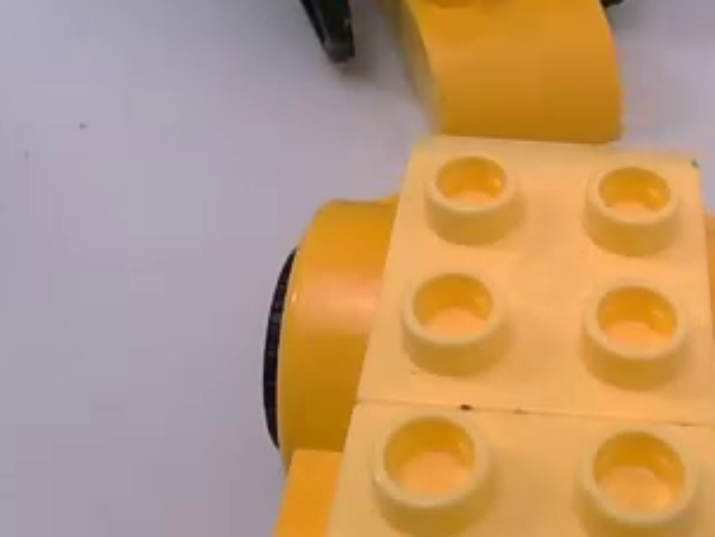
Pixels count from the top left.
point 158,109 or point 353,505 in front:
point 353,505
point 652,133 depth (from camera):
15 centimetres
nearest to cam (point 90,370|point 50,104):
point 90,370
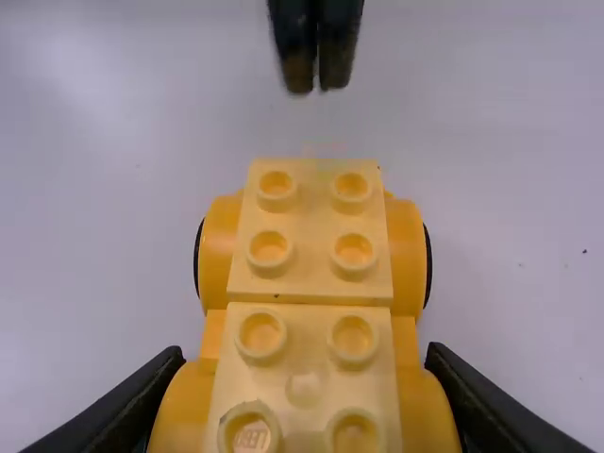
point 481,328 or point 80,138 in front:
point 481,328
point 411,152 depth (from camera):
15 centimetres
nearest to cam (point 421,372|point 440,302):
point 421,372
